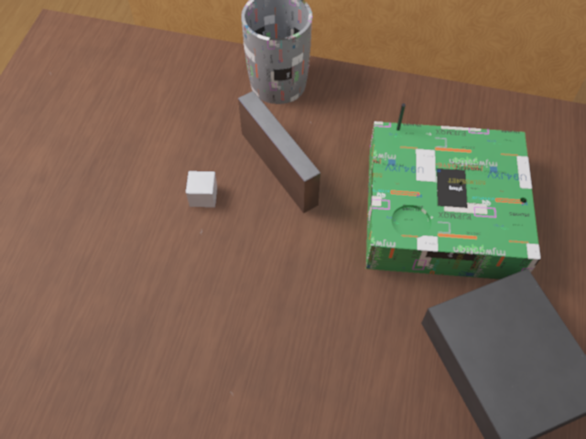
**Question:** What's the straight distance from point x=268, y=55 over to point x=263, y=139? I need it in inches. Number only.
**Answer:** 4.4

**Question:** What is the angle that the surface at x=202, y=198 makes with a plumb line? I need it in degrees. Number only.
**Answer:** 0

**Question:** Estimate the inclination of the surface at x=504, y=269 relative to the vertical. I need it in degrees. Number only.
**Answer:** 0

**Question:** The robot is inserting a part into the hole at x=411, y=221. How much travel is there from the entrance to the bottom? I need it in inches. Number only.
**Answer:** 0.2

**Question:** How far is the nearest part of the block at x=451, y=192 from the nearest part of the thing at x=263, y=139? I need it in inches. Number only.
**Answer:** 2.5

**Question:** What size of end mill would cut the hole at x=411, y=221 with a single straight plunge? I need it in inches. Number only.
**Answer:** 1.8

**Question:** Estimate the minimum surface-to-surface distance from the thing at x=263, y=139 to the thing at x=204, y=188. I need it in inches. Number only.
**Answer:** 2.8

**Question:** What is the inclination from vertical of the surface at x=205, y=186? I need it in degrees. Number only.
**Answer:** 90

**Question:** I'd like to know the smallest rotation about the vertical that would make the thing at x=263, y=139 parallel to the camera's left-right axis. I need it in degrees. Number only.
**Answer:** 57

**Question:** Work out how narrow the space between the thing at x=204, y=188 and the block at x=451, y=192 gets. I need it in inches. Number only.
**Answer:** 7.8

